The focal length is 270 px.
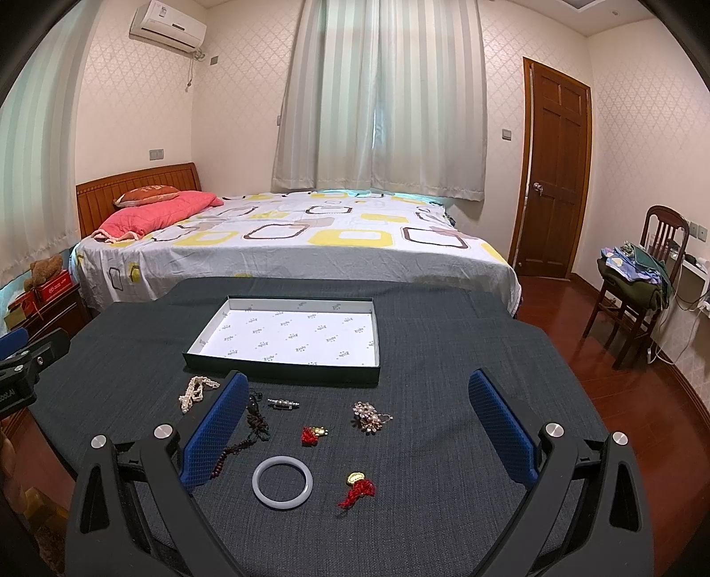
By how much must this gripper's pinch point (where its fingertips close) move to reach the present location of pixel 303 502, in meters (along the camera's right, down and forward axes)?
(-0.061, 0.184, 0.098)

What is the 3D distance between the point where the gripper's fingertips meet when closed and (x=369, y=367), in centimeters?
26.2

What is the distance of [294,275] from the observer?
78.0cm

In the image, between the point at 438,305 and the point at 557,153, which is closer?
the point at 438,305

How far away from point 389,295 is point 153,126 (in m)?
2.278

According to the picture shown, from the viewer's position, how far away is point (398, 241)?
0.822 m

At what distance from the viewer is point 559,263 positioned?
2130 mm

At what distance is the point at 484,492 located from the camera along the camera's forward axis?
0.748 feet

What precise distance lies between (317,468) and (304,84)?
7.568 feet

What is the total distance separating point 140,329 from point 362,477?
57.1cm

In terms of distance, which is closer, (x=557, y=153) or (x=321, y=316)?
(x=321, y=316)

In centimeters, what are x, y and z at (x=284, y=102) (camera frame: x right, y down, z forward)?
(-59.1, -155.3, 169.8)

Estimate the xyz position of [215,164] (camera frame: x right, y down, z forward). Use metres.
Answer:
(-1.283, -1.193, 1.993)

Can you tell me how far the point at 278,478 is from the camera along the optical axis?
252 millimetres

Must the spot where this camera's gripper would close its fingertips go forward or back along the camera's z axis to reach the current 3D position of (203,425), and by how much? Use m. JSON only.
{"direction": "back", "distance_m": 0.059}

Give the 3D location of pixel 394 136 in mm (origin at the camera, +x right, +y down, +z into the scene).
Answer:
(266, -1188, 1746)

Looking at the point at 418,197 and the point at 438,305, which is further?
the point at 418,197

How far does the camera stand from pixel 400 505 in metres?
0.227

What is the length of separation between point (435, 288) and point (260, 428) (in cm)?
57.8

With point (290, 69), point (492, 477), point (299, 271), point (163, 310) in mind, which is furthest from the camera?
point (290, 69)

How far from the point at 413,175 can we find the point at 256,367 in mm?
1884

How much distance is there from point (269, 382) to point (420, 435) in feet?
0.775

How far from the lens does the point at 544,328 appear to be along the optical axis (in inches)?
57.99

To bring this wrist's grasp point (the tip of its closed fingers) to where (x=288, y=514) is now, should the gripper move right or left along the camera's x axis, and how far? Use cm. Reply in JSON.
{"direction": "left", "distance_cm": 7.5}

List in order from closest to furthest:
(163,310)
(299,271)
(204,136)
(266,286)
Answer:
(163,310) < (266,286) < (299,271) < (204,136)

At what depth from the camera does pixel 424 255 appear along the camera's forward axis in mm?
740

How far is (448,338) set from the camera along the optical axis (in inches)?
19.89
